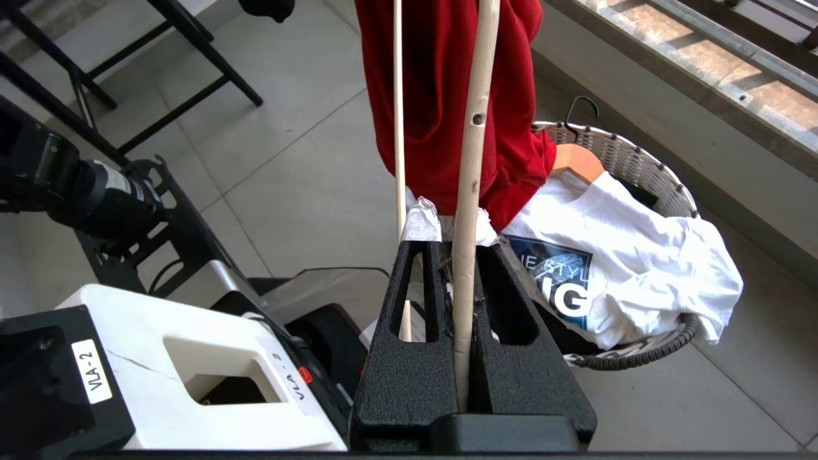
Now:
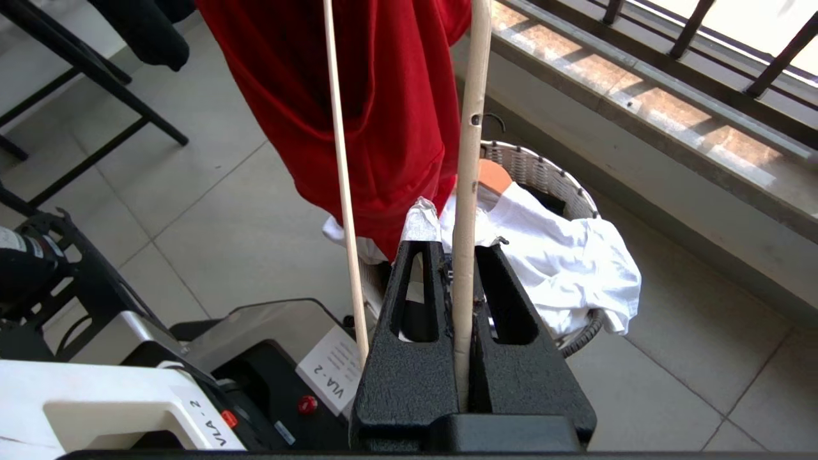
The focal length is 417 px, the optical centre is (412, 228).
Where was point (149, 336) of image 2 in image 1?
[235, 286]
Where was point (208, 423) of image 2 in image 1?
[288, 376]
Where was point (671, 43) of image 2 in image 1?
[806, 32]
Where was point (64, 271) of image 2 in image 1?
[160, 215]
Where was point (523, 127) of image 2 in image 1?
[614, 115]
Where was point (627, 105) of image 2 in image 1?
[740, 98]
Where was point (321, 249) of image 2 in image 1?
[387, 220]
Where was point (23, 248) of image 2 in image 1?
[128, 190]
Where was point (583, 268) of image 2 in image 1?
[677, 269]
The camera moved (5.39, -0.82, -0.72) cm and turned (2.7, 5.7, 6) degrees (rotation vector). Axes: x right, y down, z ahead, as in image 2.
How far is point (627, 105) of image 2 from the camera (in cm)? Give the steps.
Match in image 1: (740, 98)
Lens distortion: small
Without the rotation = (740, 98) rotated by (-2.7, -5.7, -6) degrees = (661, 98)
Shift in x = 661 - 627 = 34 px
Pixels from centre = 661 - 412 = 249 px
Depth = (focal length * move right - pixels from centre * move ahead) / shift = (417 * 5.39 - 249 * (-0.72)) / 34 = (2247.63 - (-179.28)) / 34 = 2426.91 / 34 = 71.4 cm
